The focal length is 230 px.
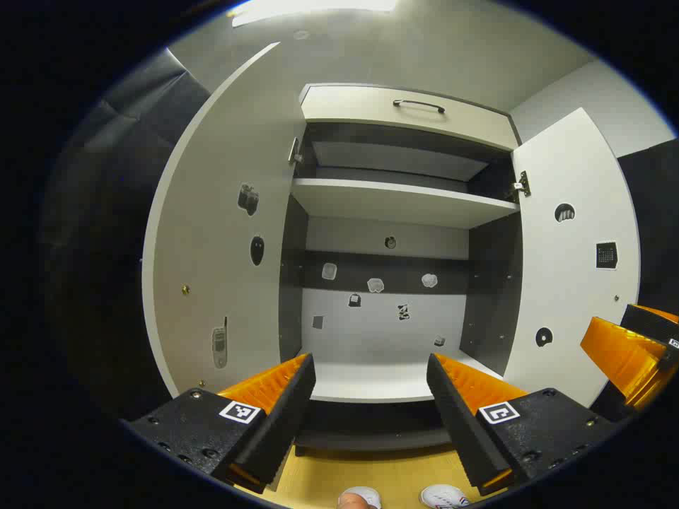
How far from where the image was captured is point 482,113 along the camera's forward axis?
0.369 m

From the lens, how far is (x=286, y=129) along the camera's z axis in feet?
1.027

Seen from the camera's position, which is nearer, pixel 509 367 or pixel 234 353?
pixel 234 353

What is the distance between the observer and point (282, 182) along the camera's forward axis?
344 millimetres

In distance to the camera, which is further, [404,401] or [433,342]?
[433,342]

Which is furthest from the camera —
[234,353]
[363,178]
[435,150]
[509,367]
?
[363,178]

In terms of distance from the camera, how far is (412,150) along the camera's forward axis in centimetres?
49.1

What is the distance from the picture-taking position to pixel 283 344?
0.429 m

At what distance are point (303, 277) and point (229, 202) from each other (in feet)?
1.385

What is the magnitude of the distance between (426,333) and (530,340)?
1.069 ft

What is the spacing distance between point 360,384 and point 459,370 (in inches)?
14.05

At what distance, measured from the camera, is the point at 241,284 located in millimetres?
237

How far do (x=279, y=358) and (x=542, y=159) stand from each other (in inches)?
24.75

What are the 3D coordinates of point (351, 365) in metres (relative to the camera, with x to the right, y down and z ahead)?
(0.019, 0.300, 0.482)

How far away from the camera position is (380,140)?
1.529 feet

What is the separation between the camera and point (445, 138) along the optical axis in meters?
0.399

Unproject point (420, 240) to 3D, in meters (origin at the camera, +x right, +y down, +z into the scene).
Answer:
(0.218, -0.043, 0.582)

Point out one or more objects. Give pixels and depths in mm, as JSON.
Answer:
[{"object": "shoe cabinet", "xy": [408, 201], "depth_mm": 434}, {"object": "dark handle", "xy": [419, 105], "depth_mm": 387}]
